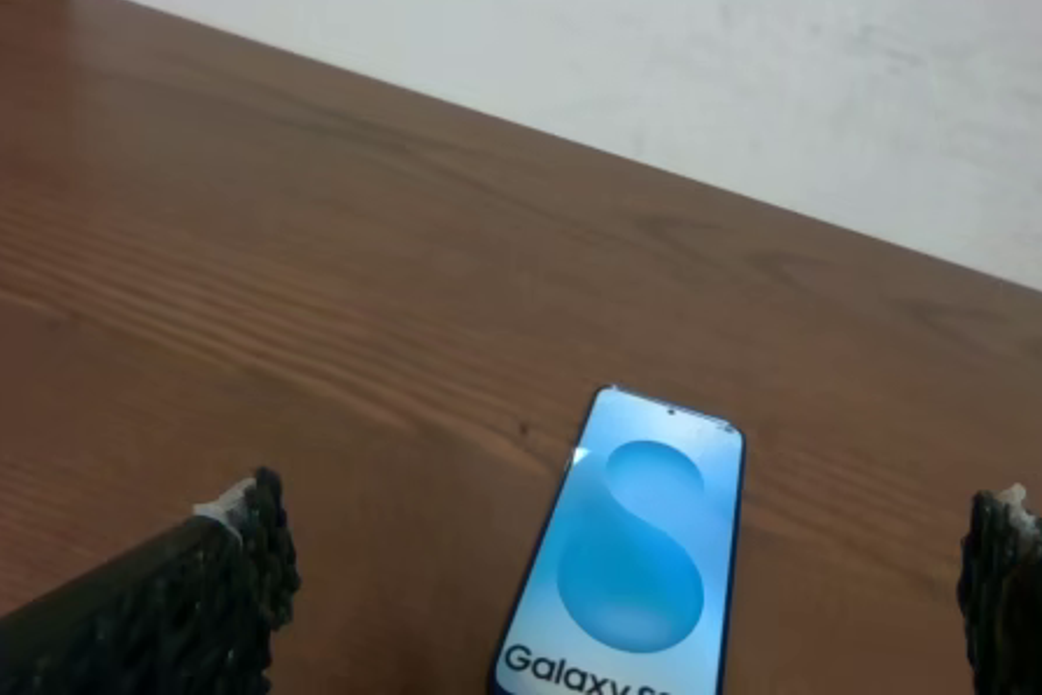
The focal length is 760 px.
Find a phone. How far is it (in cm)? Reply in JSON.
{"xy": [616, 628], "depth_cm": 25.9}
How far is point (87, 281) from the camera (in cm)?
34.2
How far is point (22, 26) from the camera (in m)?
0.54
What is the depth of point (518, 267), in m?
0.45
